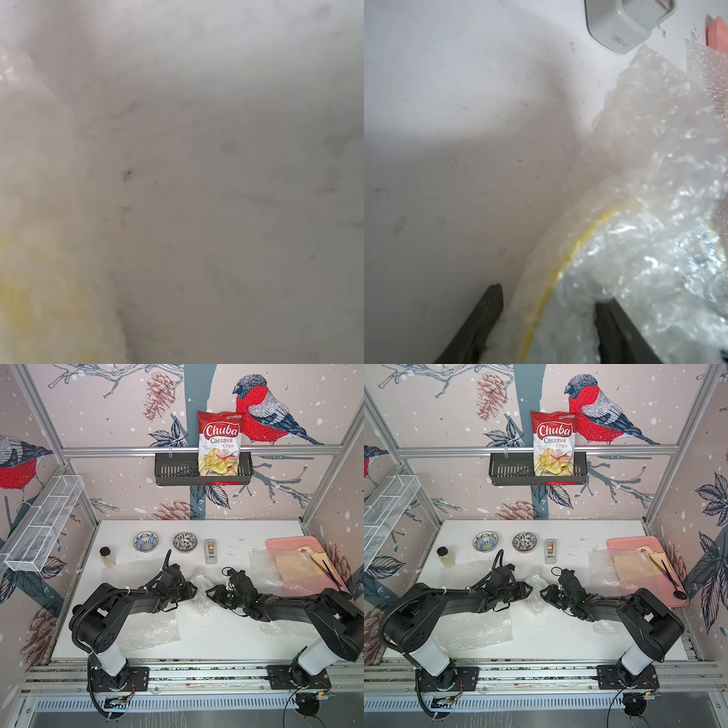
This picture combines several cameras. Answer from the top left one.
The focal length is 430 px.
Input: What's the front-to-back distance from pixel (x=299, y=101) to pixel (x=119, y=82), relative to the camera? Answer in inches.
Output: 0.9
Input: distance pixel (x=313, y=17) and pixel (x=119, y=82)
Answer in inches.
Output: 1.9
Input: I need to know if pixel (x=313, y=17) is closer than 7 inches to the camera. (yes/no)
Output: Yes.
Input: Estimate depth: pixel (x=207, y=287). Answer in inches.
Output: 4.5
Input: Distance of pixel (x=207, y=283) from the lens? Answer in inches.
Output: 4.5
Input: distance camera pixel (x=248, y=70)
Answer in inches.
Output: 4.4
